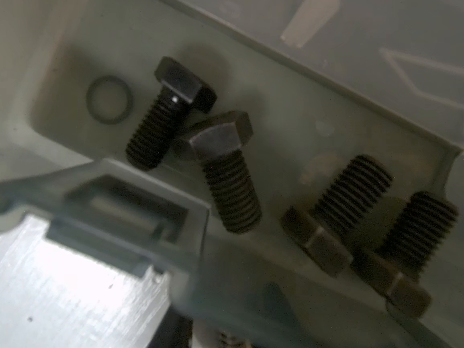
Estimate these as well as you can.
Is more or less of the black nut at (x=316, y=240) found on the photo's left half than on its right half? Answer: less
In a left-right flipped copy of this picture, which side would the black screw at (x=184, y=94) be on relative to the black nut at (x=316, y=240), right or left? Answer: right
